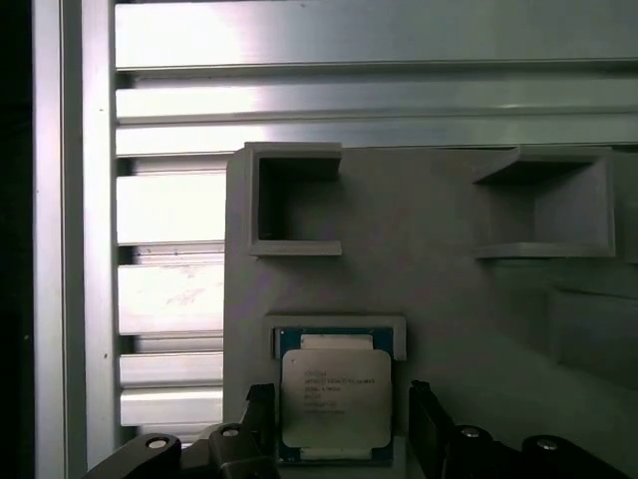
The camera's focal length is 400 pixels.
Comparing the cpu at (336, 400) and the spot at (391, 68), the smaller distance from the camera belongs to the cpu at (336, 400).
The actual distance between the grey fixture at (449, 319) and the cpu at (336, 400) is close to 6.0 centimeters.
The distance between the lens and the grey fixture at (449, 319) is 17.1 centimeters.
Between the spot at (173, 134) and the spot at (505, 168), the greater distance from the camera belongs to the spot at (173, 134).
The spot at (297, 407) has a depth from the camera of 15.3 centimeters.
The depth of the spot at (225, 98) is 18.1 centimeters.
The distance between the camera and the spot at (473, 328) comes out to 17.1 centimeters.
